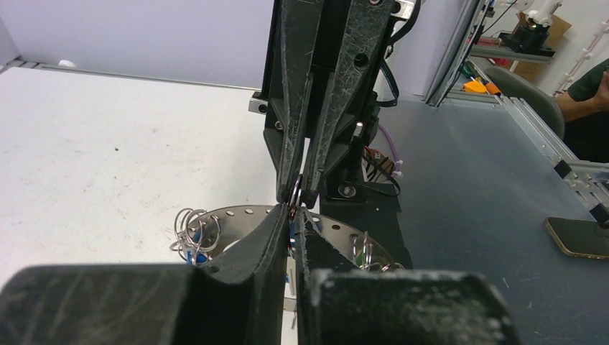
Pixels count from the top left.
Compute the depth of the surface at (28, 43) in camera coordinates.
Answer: The camera is 73.9 cm from the surface at (28, 43).
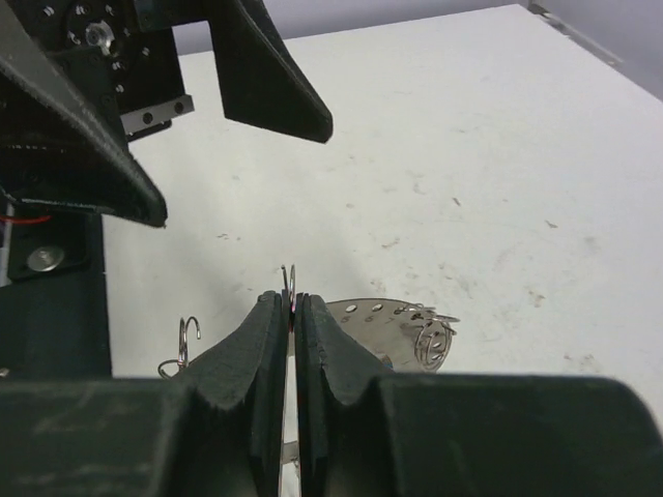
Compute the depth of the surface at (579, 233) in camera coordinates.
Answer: The camera is 45.0 cm from the surface at (579, 233).
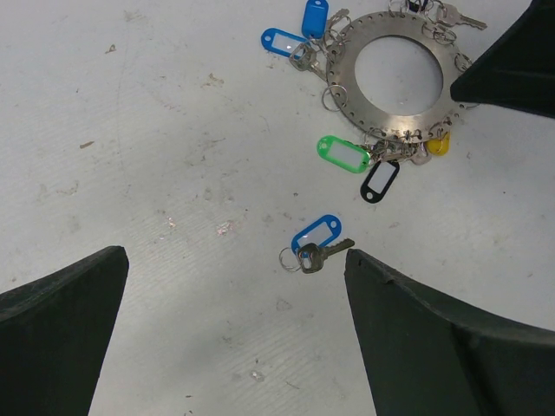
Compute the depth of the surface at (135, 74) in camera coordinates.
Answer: The camera is 32.8 cm from the surface at (135, 74).
